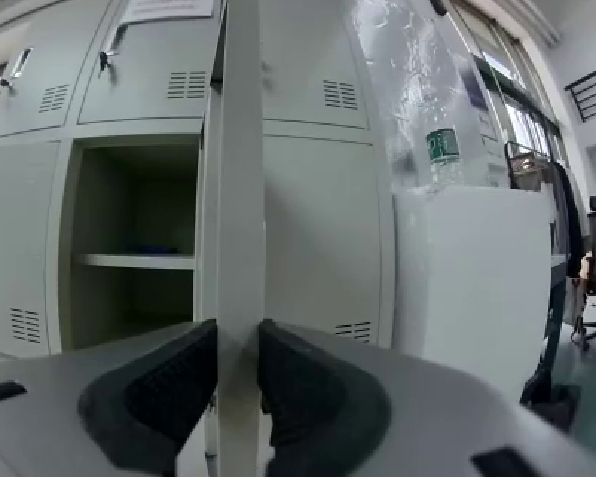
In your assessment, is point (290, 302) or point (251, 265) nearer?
point (251, 265)

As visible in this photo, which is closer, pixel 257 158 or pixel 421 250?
pixel 257 158

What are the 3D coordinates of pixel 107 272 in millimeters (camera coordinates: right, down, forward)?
(-437, 95, 408)

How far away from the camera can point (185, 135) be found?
0.311 metres

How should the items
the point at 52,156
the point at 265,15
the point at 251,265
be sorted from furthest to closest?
the point at 265,15 → the point at 52,156 → the point at 251,265

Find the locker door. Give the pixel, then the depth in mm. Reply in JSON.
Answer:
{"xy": [240, 199], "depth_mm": 102}

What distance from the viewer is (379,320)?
1.287ft

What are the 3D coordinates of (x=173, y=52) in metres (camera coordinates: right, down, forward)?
(-0.220, -0.355, 0.296)

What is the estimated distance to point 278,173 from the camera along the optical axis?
1.138 ft

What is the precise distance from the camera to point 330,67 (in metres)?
0.390

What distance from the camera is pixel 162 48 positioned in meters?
0.289

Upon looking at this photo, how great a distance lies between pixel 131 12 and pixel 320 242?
0.647 metres

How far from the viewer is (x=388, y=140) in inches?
16.50

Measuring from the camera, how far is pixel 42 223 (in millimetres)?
223

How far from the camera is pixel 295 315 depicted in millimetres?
347

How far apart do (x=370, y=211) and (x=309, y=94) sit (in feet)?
0.784

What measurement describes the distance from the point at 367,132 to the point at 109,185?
1.876 feet

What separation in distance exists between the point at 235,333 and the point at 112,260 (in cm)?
34.6
